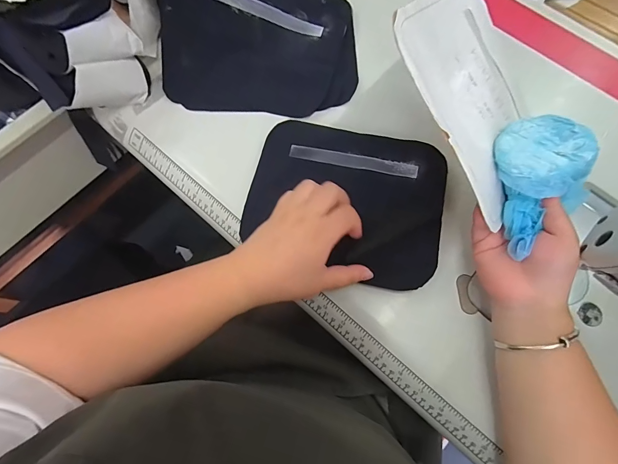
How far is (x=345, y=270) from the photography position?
321 mm

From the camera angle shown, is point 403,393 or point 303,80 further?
point 303,80

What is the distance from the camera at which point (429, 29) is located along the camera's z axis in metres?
0.277

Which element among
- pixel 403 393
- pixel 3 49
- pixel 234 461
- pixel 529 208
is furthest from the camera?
pixel 3 49

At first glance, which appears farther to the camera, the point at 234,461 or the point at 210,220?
the point at 210,220

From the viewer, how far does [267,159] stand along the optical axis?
1.323 ft

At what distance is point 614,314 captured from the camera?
14.06 inches

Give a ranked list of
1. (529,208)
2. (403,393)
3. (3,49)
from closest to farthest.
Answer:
(529,208)
(403,393)
(3,49)

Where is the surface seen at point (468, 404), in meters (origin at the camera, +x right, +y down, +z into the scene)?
(0.158, 0.171, 0.324)

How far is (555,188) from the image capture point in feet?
0.901

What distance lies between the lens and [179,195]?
42.2cm

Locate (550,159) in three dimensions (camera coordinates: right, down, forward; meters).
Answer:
(0.200, -0.060, 0.273)

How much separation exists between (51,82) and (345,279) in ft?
1.269

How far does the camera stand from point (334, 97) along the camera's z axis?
0.426 m

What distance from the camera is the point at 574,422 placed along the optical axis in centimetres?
25.1

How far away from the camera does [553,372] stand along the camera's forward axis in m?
0.268

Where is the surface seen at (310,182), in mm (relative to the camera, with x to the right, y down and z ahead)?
(2, -48, 327)

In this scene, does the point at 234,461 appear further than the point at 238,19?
No

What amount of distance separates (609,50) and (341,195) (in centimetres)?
56.6

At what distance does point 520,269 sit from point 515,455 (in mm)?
159

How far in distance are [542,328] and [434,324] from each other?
0.097 m

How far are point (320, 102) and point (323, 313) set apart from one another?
260 mm

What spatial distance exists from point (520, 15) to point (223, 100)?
1.800 ft
